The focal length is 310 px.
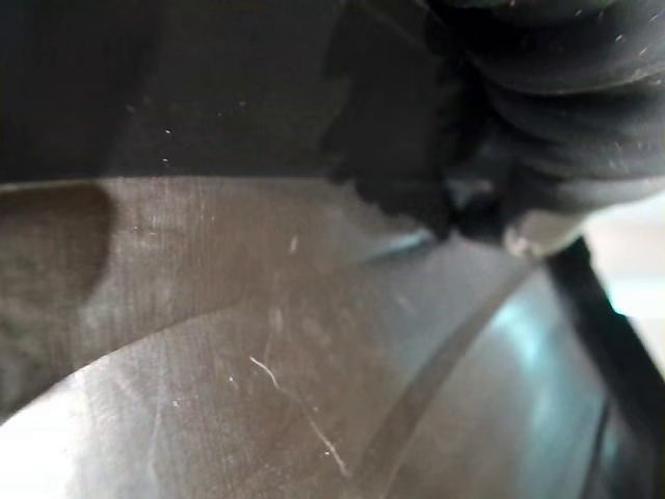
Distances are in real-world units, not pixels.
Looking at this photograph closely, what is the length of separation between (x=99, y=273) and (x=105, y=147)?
2.7 centimetres

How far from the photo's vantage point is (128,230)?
7.1 centimetres

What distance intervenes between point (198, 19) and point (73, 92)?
31 mm

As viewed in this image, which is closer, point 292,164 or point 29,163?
point 29,163

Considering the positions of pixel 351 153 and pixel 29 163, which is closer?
pixel 29 163

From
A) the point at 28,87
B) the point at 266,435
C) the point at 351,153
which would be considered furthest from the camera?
the point at 351,153

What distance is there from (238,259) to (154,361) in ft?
0.10

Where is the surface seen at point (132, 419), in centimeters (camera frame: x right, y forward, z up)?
(-4.2, 6.3, -3.2)

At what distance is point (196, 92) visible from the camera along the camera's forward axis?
2.92 inches

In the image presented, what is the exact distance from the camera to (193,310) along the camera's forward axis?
77mm

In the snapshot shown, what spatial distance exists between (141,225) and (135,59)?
0.04m

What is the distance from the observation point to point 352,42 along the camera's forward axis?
8.8 cm

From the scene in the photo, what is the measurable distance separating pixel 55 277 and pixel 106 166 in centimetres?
2.5

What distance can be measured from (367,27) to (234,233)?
0.07m

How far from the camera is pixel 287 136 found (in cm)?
9.3

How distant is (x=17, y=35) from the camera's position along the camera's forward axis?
53 millimetres

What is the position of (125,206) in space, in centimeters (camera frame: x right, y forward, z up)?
(-4.9, 7.2, 1.2)

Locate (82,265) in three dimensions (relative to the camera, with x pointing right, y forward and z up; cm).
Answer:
(-5.3, 6.5, -0.1)

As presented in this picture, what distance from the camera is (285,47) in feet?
0.27

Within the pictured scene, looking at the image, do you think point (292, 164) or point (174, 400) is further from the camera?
point (292, 164)

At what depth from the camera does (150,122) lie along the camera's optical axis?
0.235ft

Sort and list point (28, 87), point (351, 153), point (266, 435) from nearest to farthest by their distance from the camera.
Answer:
point (28, 87) → point (266, 435) → point (351, 153)

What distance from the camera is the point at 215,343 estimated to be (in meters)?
0.08
